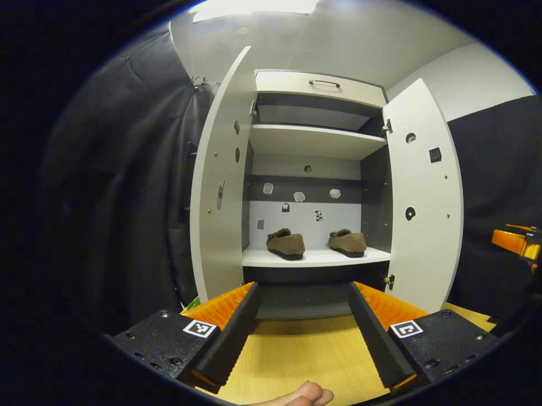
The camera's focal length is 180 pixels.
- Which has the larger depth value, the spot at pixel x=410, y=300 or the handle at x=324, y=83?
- The handle at x=324, y=83 is further.
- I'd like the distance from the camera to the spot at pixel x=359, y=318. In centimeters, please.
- I'd estimate 8.7 centimeters.
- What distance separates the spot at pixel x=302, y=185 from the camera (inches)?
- It's about 28.4 inches away.
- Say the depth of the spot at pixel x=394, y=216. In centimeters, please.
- Depth: 43.6 centimeters.
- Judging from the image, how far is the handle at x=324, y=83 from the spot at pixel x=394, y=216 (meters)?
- 0.583 meters
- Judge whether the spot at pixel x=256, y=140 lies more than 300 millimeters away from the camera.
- Yep
